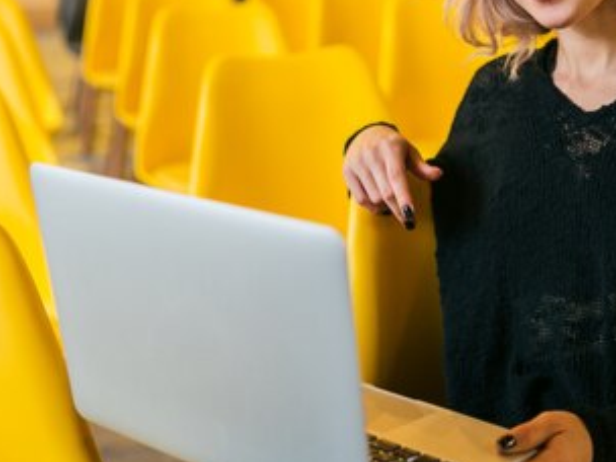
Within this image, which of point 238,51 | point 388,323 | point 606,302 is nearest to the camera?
point 606,302

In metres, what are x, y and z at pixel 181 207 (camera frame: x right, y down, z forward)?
(-0.10, -0.02, 1.02)

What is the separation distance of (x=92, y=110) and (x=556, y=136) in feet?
15.3

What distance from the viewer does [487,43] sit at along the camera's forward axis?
1665 mm

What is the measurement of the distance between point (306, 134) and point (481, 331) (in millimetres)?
1235

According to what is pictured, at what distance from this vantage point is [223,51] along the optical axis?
3.85 metres

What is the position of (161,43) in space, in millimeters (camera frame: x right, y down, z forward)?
(-434, -555, 3751)

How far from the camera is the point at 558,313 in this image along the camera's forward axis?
142cm

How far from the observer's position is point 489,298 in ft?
4.90

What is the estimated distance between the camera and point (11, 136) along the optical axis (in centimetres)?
252

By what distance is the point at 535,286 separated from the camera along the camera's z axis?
57.0 inches

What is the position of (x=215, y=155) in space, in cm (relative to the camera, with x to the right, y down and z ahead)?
(-19, -16, 259)

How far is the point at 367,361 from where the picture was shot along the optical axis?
164 centimetres

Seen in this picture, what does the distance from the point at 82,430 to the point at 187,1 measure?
3.66 metres

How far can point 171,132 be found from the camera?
3.71 metres

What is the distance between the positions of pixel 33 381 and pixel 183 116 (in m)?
2.33

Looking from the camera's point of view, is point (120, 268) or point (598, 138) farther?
point (598, 138)

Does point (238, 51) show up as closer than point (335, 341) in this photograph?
No

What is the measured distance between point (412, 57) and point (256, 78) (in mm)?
1028

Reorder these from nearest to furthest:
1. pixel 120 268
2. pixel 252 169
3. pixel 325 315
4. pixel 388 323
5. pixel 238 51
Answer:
pixel 325 315 < pixel 120 268 < pixel 388 323 < pixel 252 169 < pixel 238 51

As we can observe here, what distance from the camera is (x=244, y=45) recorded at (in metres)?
3.90

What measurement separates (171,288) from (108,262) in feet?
0.31
